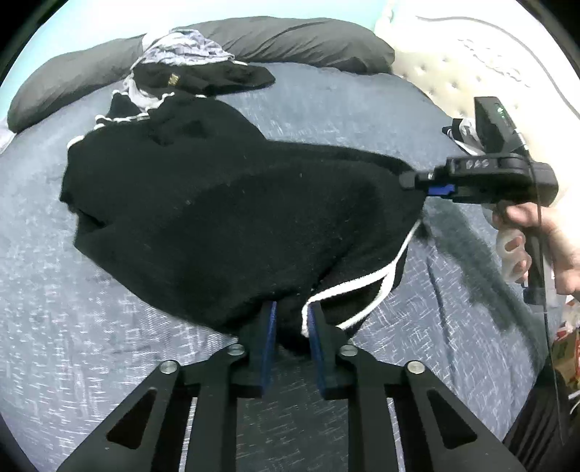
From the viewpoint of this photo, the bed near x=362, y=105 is four hundred eighty-four millimetres away.
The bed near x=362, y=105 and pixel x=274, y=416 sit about six hundred forty-two millimetres from each other.
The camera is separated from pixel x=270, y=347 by eighty-one millimetres.
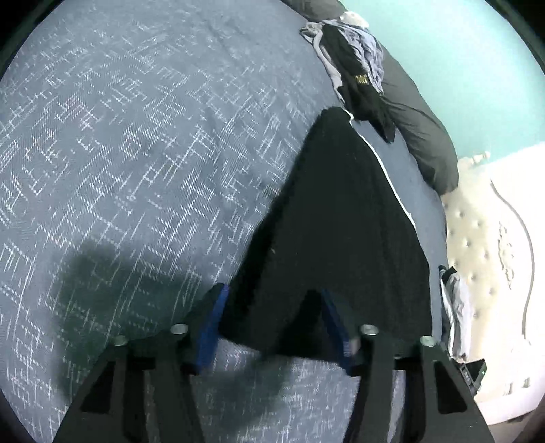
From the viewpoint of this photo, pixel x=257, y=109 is one hundred sixty-three millimetres away.
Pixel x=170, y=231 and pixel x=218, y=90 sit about one hundred twenty millimetres from each other.
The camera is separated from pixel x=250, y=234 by one hundred thirty millimetres.
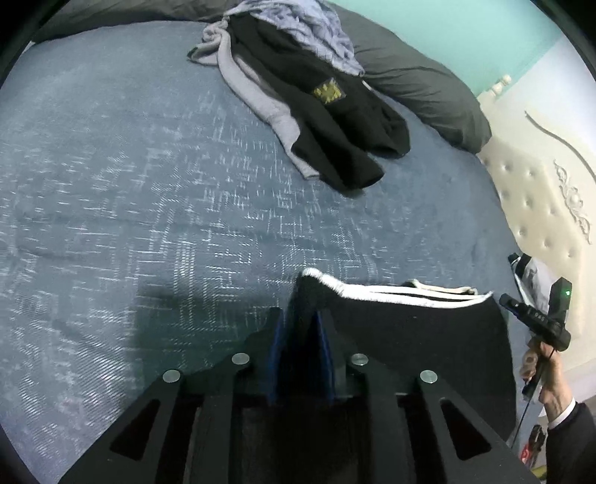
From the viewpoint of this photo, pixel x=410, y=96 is five hundred thirty-eight millimetres away.
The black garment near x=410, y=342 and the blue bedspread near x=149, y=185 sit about two hundred fifteen millimetres from each other.
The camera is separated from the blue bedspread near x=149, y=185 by one hundred twenty-three millimetres.
